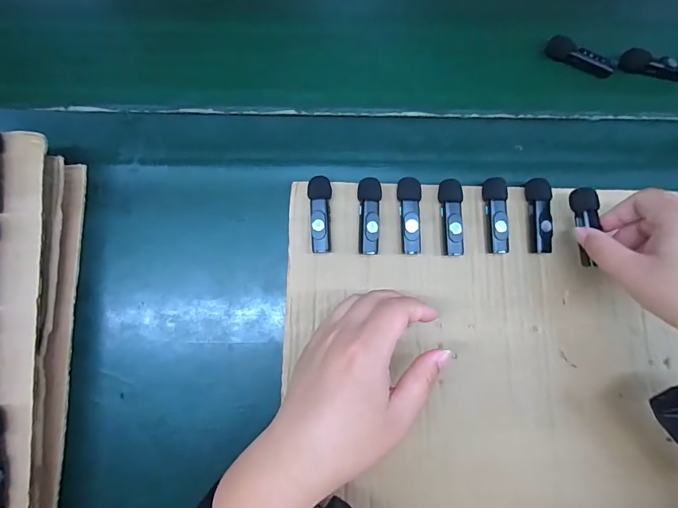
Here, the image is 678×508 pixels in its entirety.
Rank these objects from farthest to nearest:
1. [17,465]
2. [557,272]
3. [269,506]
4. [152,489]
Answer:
[557,272]
[152,489]
[17,465]
[269,506]

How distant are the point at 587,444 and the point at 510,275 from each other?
0.140 m

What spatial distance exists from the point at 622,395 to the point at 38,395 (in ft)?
1.472

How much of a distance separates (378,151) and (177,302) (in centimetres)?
21.8

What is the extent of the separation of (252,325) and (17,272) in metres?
0.171

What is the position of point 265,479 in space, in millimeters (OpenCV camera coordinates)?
(-43, 130, 227)

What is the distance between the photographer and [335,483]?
22.0 centimetres

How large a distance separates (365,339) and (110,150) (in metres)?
0.275

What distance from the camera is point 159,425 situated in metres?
0.301

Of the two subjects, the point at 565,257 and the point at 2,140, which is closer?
the point at 2,140

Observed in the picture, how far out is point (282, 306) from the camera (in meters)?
0.318

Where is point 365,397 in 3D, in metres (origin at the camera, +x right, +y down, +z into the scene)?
(0.015, 0.081, 0.221)

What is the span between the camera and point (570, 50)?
366 mm

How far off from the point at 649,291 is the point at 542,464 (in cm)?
15.5

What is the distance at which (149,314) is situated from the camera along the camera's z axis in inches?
12.26

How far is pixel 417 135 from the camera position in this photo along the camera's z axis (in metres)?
0.345

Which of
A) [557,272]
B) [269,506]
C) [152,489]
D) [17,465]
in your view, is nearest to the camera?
[269,506]

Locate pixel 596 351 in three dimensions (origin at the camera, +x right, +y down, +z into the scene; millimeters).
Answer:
(211, 79, 324)

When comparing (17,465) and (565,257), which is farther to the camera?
(565,257)

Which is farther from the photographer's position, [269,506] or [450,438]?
[450,438]

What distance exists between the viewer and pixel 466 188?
34.0 cm

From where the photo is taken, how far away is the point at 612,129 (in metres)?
0.360

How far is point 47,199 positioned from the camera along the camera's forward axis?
28.2 cm
